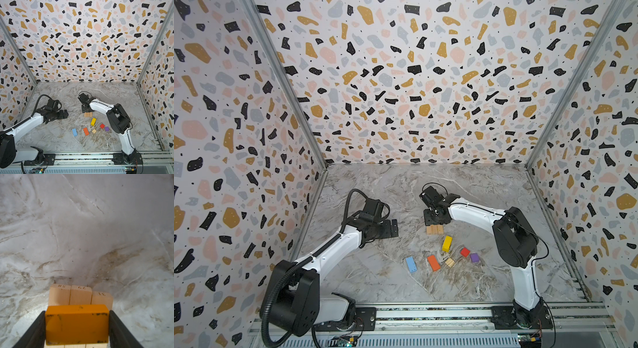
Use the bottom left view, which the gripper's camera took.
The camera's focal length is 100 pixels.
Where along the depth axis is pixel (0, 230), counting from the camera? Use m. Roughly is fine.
About 0.11 m
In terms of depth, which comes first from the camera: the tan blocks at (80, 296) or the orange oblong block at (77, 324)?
The orange oblong block
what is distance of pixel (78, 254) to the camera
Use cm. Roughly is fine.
About 12 cm
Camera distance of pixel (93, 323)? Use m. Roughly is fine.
About 0.09 m
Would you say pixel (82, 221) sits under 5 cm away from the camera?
No
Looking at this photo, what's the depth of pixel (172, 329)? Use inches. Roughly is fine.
About 5 in
